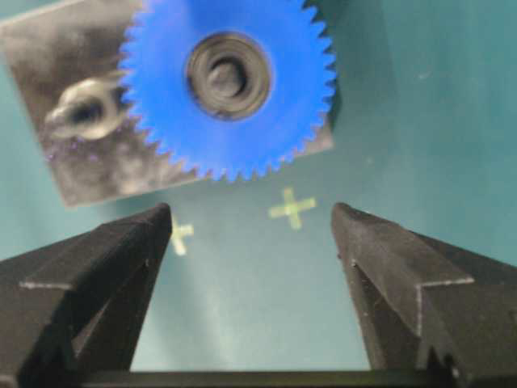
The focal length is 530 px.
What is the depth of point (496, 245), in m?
0.299
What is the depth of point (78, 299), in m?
0.098
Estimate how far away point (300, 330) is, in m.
0.327
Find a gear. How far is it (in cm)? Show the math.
Pixel: (234, 113)
Edge pixels: (127, 90), (334, 90)
Apparent size = 334 - 127 = 207 px
Real size ≈ 8.2 cm
Distance = focal length · real size / apparent size = 530 · 8.2 / 207 = 21.0 cm
